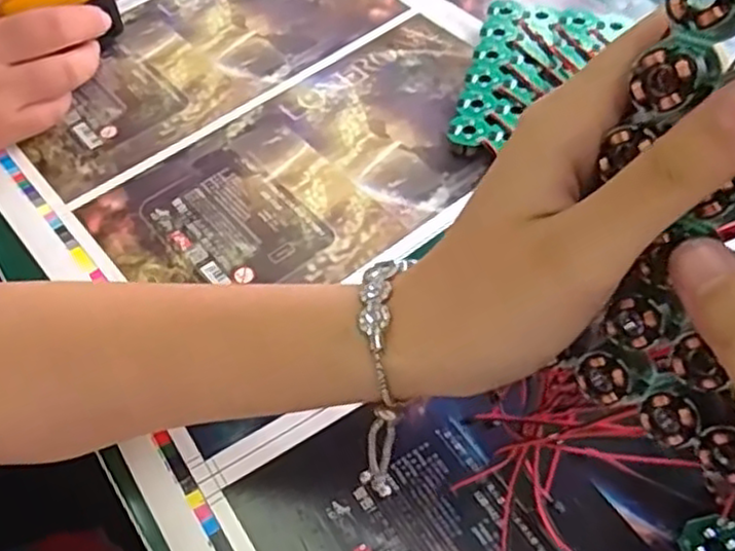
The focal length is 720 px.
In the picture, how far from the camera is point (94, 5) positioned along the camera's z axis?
0.40 metres

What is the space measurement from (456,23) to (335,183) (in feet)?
0.49

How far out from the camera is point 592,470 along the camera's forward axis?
0.28m

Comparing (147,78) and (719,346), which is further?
(147,78)

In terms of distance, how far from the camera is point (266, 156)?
0.38 m

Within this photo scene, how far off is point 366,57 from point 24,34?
0.19 metres

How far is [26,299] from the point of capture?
26.1cm

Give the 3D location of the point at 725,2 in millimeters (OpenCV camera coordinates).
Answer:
(81, -62, 175)

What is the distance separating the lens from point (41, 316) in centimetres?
25.5

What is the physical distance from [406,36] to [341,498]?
0.28m

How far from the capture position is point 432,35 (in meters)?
0.43

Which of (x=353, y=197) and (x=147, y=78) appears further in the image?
(x=147, y=78)

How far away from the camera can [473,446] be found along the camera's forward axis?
0.931 feet

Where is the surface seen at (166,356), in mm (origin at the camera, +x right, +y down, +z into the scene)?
(-68, 27, 235)

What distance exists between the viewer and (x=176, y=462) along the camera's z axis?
27.5cm

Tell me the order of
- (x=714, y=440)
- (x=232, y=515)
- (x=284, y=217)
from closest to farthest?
(x=714, y=440), (x=232, y=515), (x=284, y=217)

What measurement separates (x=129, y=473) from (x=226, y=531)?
4.5 centimetres

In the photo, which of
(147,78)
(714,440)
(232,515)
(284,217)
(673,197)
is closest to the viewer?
(673,197)

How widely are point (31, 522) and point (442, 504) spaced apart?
41.8cm

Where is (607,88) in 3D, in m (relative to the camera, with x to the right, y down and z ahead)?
(0.061, -0.048, 0.195)

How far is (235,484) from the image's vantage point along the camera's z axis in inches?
10.69

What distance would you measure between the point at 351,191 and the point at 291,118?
0.06m

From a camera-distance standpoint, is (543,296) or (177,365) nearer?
(543,296)
